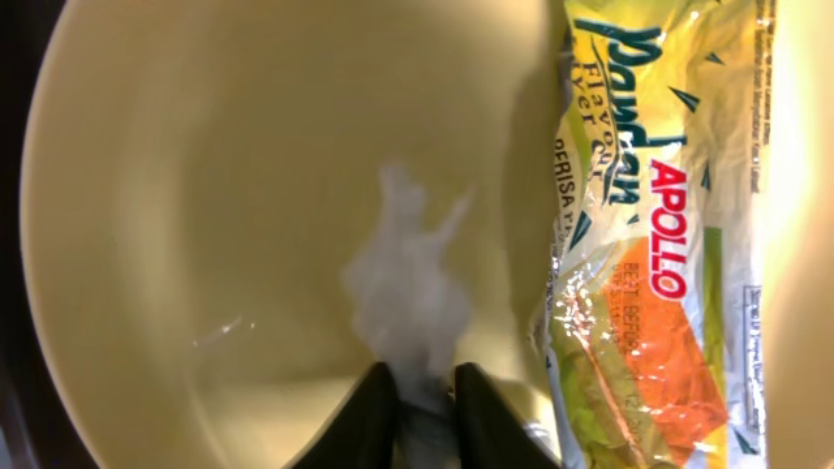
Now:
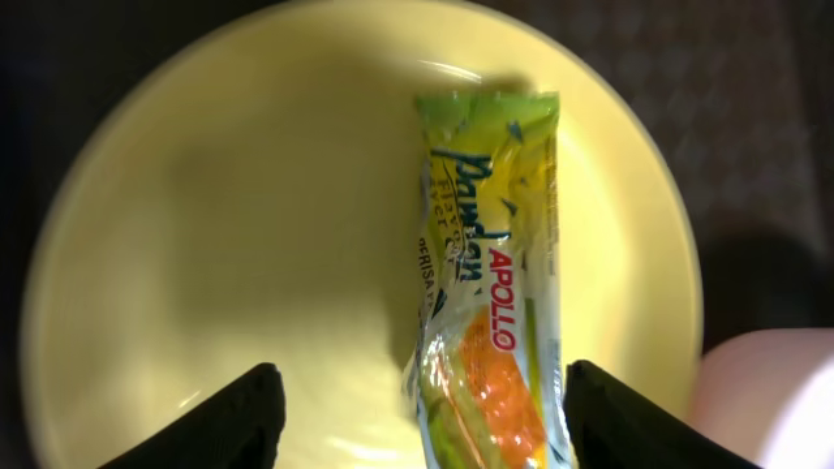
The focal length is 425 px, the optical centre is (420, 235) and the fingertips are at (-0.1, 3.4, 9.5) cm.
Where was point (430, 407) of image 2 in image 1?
[563, 360]
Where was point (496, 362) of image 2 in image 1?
[655, 312]
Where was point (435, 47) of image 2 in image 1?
out of view
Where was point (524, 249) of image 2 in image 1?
[708, 158]
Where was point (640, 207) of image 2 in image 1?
out of view
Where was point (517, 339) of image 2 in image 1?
[689, 284]
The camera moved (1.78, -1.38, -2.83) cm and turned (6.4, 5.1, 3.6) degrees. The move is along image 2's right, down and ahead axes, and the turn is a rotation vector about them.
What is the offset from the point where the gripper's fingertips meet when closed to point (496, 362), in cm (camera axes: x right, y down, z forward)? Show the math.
Same point in image 1: (655, 312)
Lens distortion: small
Corrected for the turn = (655, 312) rotated by (-6.4, -5.1, -3.6) degrees = (618, 344)
Disparity in x = 618 − 496 = 122 px
Pixels from centre = 618 − 420 = 198 px
Depth = (focal length × move right − pixels from centre × move ahead) / disparity = (425 × 1.78 − 198 × (-2.83)) / 122 = (756.5 − (-560.34)) / 122 = 1316.84 / 122 = 10.8 cm
Right of the camera = (x − centre x) × depth / focal length = (496 − 420) × 10.8 / 425 = 1.9 cm
Down from the camera = (y − centre y) × depth / focal length = (362 − 235) × 10.8 / 425 = 3.2 cm
From the fingertips = (right, down, depth) − fingertips = (1.9, 3.2, 10.8) − (-0.1, 3.4, 9.5) = (2.0, -0.2, 1.3) cm
If I closed now, would that point be between the fingertips? maybe
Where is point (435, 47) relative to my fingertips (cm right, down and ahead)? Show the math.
Same point in image 1: out of view, so can't triangulate
Estimated depth ≈ 12.3 cm
Right of the camera = (x − centre x) × depth / focal length = (435 − 420) × 12.3 / 425 = 0.4 cm
Down from the camera = (y − centre y) × depth / focal length = (47 − 235) × 12.3 / 425 = -5.4 cm
From the fingertips = (right, down, depth) − fingertips = (0.4, -5.4, 12.3) − (-0.1, 3.4, 9.5) = (0.5, -8.8, 2.8) cm
If I closed now, would that point be between the fingertips? no
